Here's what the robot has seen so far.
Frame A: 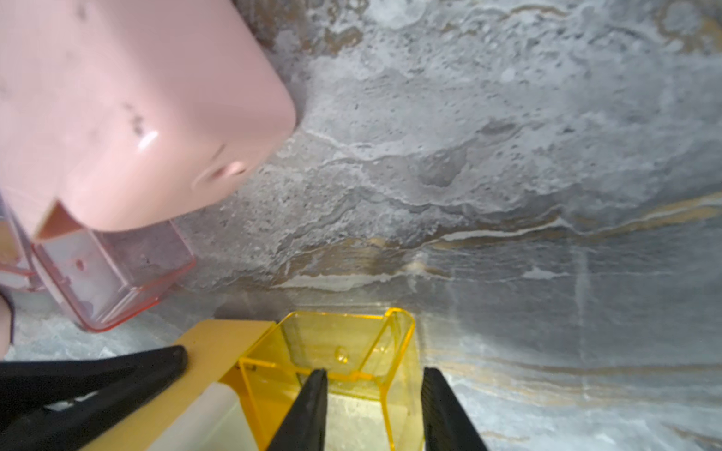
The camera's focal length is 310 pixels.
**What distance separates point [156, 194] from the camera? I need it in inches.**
approximately 3.3 inches

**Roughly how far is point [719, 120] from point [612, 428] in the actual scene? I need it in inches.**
approximately 3.6 inches

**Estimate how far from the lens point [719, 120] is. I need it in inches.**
approximately 2.7 inches

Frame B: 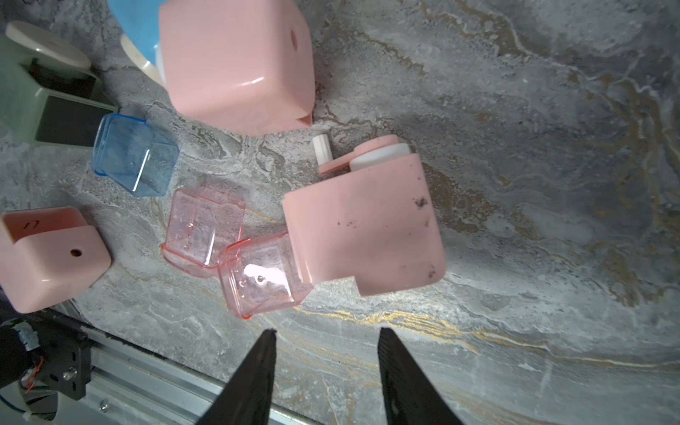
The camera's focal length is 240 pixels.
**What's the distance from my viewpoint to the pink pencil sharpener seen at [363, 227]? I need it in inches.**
approximately 4.8 inches

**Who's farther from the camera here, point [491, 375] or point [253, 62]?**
point [491, 375]

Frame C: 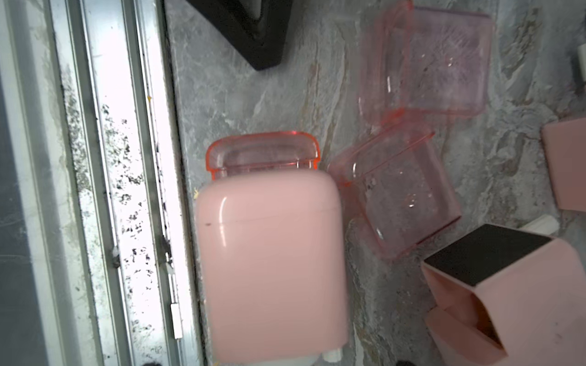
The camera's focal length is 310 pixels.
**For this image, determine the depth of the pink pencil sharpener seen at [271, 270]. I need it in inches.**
approximately 4.6 inches

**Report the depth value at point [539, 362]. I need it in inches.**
approximately 5.8 inches

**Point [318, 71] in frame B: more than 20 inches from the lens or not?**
nope

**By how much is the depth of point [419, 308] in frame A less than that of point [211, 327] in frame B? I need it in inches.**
4.2 inches

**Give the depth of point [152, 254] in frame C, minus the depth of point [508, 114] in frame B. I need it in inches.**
1.1 inches

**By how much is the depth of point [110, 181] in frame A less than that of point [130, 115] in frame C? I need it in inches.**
3.9 inches

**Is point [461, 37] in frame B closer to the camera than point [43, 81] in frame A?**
nope

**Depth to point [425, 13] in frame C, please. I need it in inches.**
approximately 7.5 inches

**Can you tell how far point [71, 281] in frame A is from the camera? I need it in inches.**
approximately 6.0 inches

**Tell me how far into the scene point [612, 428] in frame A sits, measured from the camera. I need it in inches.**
approximately 4.0 inches

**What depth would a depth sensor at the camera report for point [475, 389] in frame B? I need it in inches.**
approximately 6.5 inches

